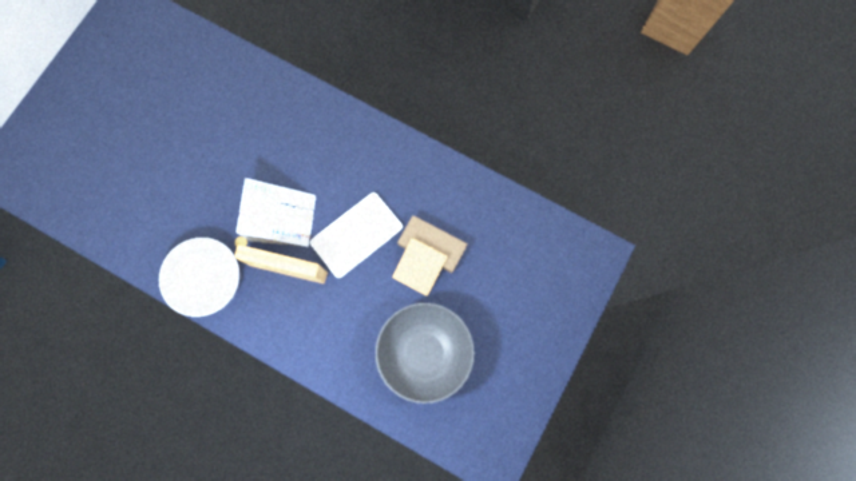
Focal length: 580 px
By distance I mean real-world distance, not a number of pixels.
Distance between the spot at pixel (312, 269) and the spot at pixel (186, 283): 280 mm
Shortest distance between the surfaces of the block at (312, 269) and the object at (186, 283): 12 mm
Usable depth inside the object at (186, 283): 46 mm
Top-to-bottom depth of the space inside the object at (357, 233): 10 mm
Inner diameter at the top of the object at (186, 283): 139 mm
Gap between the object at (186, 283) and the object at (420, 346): 287 mm
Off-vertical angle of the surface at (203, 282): 90 degrees
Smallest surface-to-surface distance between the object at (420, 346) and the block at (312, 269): 151 mm
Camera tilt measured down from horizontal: 78 degrees
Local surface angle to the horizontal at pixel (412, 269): 23 degrees
